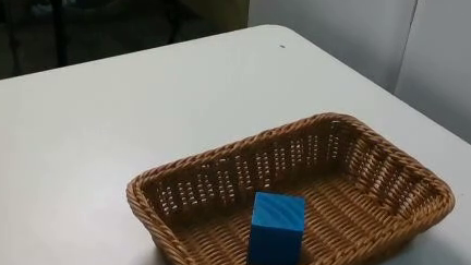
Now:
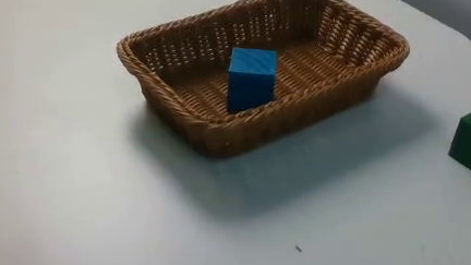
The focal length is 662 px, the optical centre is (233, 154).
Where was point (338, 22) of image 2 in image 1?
[372, 157]
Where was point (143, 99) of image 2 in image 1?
[153, 245]
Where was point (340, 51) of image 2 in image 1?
[374, 190]
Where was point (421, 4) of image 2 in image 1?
[458, 126]
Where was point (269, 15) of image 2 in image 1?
[296, 146]
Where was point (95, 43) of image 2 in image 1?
[104, 168]
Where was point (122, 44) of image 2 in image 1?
[133, 185]
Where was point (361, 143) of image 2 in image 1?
out of view
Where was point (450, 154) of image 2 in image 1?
out of view
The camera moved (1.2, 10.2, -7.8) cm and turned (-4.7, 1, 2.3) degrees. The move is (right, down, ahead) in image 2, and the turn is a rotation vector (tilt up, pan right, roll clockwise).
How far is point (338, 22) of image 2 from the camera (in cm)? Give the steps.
Match in image 1: (372, 157)
Lens distortion: small
Without the rotation = (372, 157) rotated by (4.7, -1, -2.3) degrees = (359, 97)
Parallax in y = 97 - 22 = 75 px
Pixels from centre = 97 - 154 = -57 px
Depth = (focal length * move down - pixels from centre * move ahead) / parallax = (662 * 10.2 - (-57) * (-7.8)) / 75 = (6752.4 - 444.6) / 75 = 6307.8 / 75 = 84.1 cm
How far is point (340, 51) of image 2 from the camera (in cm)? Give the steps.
Match in image 1: (374, 190)
Lens distortion: small
Without the rotation = (374, 190) rotated by (4.7, -1, -2.3) degrees = (362, 130)
Parallax in y = 130 - 51 = 79 px
Pixels from centre = 130 - 154 = -24 px
Depth = (focal length * move down - pixels from centre * move ahead) / parallax = (662 * 10.2 - (-24) * (-7.8)) / 79 = (6752.4 - 187.2) / 79 = 6565.2 / 79 = 83.1 cm
